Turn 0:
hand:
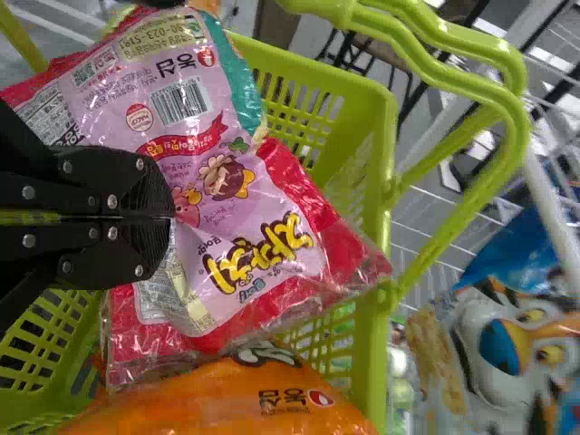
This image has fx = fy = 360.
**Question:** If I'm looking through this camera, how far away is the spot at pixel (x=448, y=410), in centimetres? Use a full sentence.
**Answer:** Seen from the camera, the spot at pixel (x=448, y=410) lies at a depth of 36.9 cm.

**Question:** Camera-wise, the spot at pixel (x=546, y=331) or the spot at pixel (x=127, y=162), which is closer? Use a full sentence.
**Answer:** Comparing the spot at pixel (x=546, y=331) and the spot at pixel (x=127, y=162), the smaller distance from the camera belongs to the spot at pixel (x=127, y=162).

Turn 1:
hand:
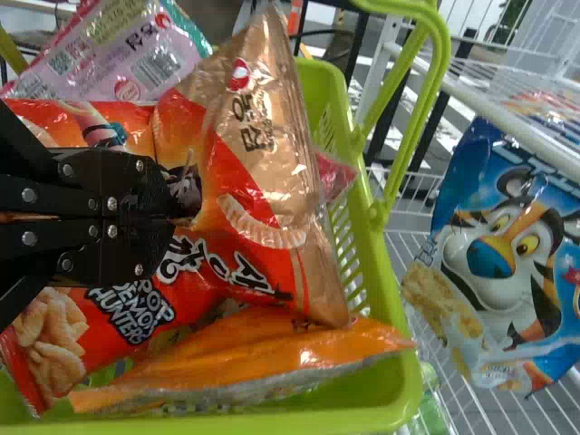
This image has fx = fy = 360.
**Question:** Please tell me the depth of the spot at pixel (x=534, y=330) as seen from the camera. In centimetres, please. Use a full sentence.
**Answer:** Looking through the camera, the spot at pixel (x=534, y=330) is about 33.4 cm away.

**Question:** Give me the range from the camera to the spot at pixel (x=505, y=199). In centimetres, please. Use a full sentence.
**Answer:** The depth of the spot at pixel (x=505, y=199) is 38.7 cm.

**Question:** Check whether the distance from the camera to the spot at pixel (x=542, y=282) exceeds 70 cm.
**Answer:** No.

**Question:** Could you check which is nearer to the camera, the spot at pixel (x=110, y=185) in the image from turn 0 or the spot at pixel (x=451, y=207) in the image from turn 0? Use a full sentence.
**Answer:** Of the two, the spot at pixel (x=110, y=185) in the image from turn 0 and the spot at pixel (x=451, y=207) in the image from turn 0, the one nearest the camera is the spot at pixel (x=110, y=185) in the image from turn 0.

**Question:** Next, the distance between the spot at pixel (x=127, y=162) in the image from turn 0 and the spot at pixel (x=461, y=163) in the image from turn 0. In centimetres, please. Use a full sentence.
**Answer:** The spot at pixel (x=461, y=163) in the image from turn 0 lies at a distance from the spot at pixel (x=127, y=162) in the image from turn 0 of about 225.6 cm.

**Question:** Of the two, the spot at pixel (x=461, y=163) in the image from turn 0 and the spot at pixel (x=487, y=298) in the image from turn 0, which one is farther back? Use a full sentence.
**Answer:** Comparing how far the spot at pixel (x=461, y=163) in the image from turn 0 and the spot at pixel (x=487, y=298) in the image from turn 0 are from the camera, the farther is the spot at pixel (x=461, y=163) in the image from turn 0.

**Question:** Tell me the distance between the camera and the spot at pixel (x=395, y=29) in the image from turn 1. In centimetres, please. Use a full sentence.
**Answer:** The camera depth at the spot at pixel (x=395, y=29) in the image from turn 1 is 41.0 cm.

